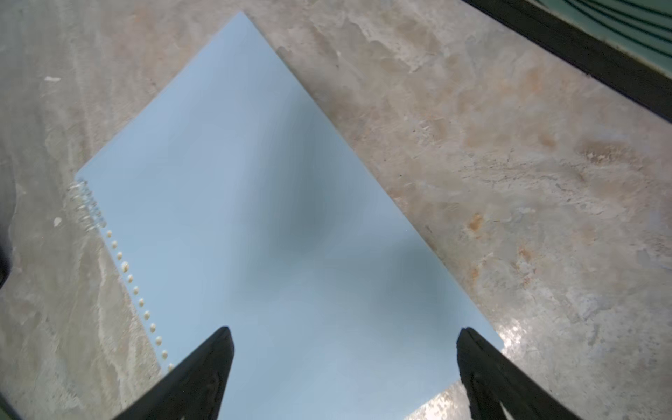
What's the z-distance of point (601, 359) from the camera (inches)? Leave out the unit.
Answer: 4.6
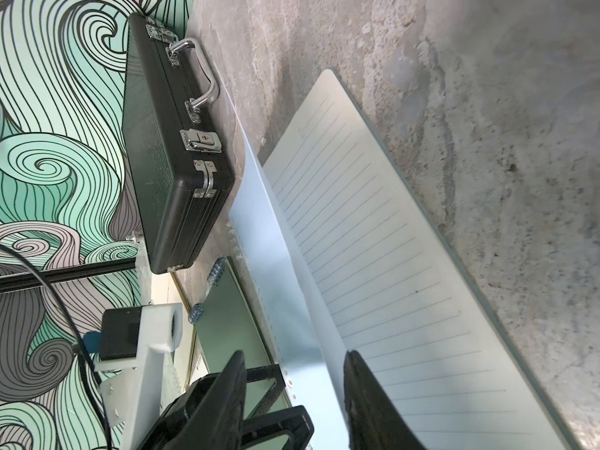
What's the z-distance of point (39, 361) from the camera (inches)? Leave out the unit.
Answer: 26.0
